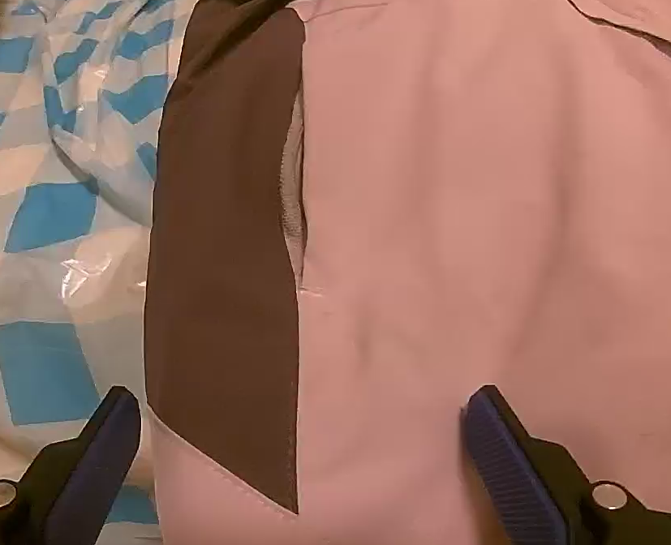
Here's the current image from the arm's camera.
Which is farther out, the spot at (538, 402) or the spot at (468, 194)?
spot at (468, 194)
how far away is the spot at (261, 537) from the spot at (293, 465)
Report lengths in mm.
19
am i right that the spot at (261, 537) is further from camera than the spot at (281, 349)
no
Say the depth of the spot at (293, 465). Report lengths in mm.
112
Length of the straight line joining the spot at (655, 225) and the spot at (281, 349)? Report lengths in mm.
112
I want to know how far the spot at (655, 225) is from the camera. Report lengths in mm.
125
